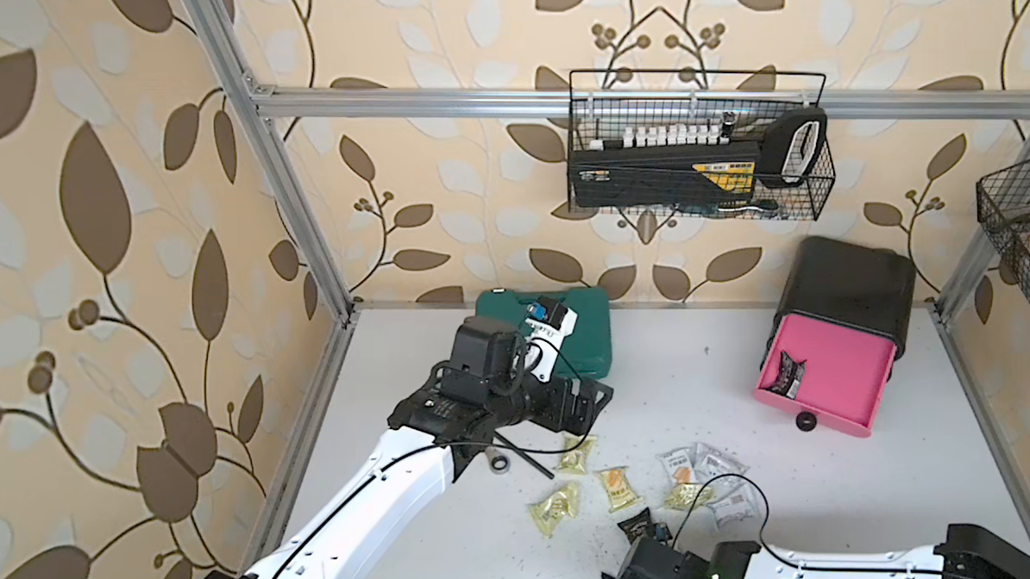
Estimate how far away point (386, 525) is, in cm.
50.1
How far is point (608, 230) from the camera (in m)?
1.133
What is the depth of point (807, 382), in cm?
96.5
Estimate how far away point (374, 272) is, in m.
1.215
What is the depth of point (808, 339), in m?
0.981
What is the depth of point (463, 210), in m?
1.097
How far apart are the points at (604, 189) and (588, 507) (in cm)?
46.8
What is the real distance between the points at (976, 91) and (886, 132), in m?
0.127
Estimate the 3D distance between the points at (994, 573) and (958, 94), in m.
0.753
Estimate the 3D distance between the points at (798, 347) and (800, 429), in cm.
13.4
